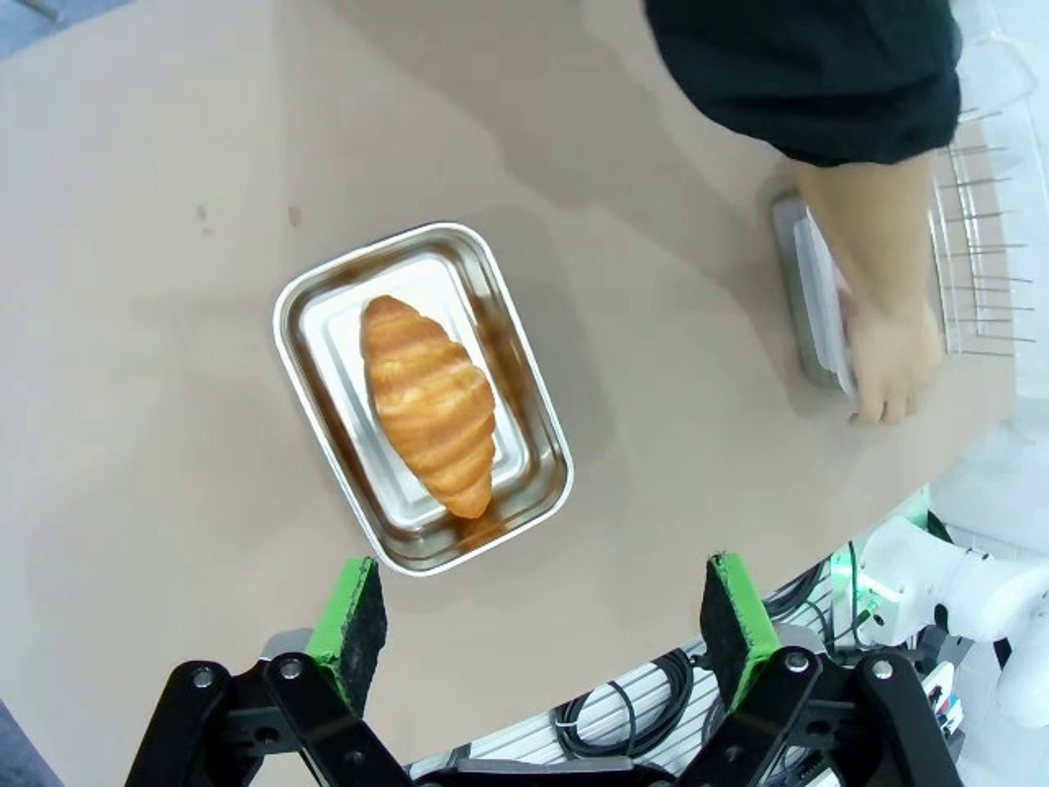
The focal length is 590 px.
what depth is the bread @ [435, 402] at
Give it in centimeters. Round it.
33

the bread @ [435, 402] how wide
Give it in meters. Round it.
0.06

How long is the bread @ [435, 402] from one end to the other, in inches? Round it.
5

